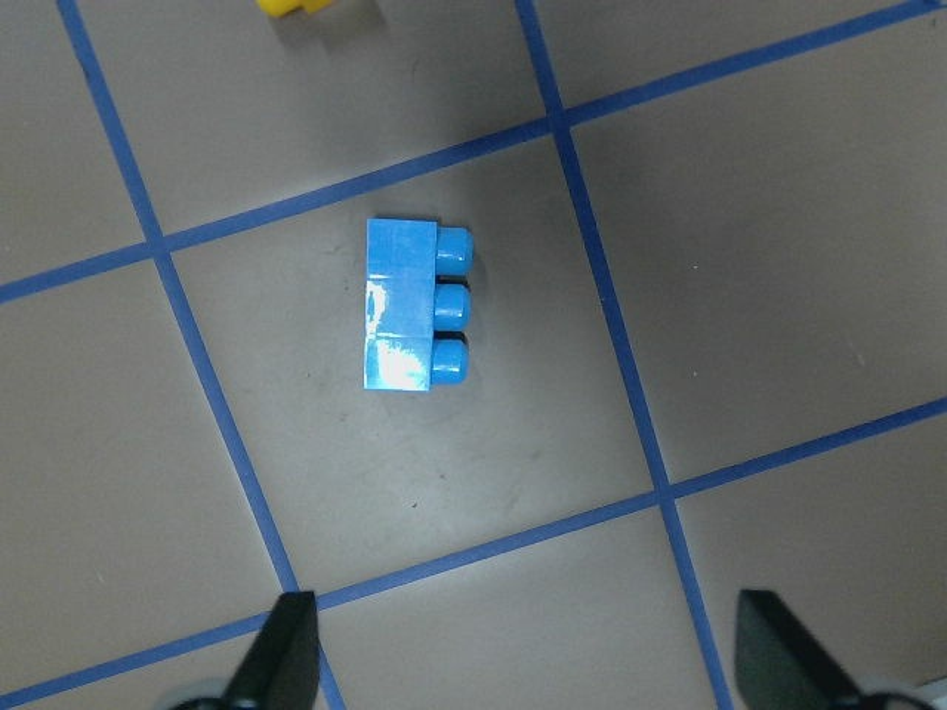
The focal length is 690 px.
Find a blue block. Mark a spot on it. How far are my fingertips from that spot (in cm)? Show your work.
Where the fingertips would meet: pixel (530, 603), depth ~ 16.0 cm
Blue block: pixel (412, 252), depth ~ 36.7 cm
Ahead = object depth - fingertip depth = 36.7 - 16.0 = 20.7 cm
Right of the fingertips ~ -4.7 cm
Down from the fingertips ~ -11.4 cm
Distance = sqrt(ahead**2 + right**2 + down**2) = sqrt(20.7**2 + (-4.7)**2 + (-11.4)**2) = 24.1 cm
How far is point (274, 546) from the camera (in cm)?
42.2
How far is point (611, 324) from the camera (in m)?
0.411
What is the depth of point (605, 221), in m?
0.401
